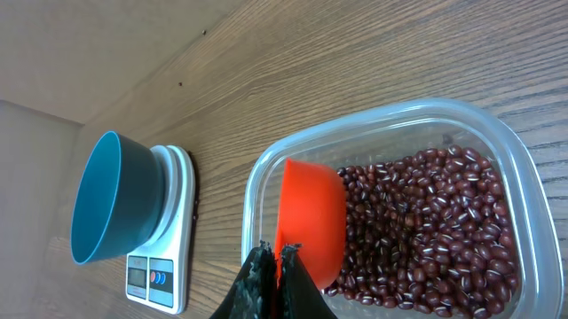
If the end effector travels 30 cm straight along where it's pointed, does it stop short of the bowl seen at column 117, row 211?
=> No.
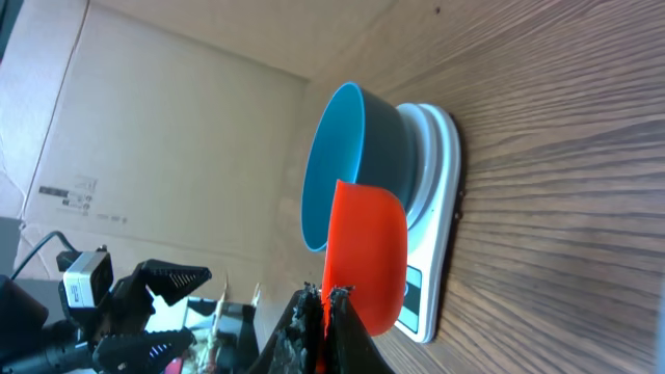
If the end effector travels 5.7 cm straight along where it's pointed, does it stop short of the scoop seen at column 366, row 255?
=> No.
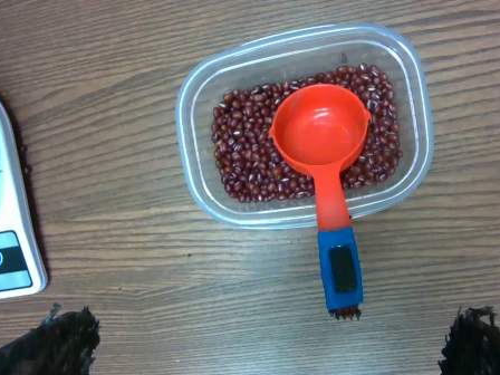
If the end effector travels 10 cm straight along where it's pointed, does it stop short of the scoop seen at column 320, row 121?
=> Yes.
